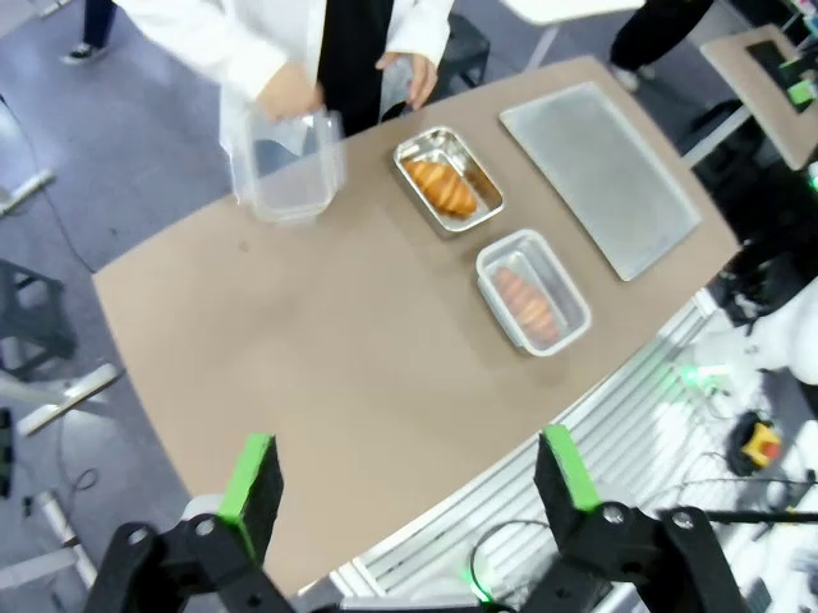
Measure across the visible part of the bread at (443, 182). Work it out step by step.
Physical span ≈ 6.8 cm
Edges: (425, 197), (457, 173)
Apparent span = √((457 − 425)² + (197 − 173)²) = 40 px
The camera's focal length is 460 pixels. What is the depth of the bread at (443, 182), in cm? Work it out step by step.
Distance = focal length × physical span ÷ apparent span = 460 × 6.8 ÷ 40 = 78.2 cm
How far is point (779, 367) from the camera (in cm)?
71.6
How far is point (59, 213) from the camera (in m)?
1.552
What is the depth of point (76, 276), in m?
1.506
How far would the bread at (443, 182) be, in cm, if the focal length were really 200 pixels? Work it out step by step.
Distance = focal length × physical span ÷ apparent span = 200 × 6.8 ÷ 40 = 34.0 cm
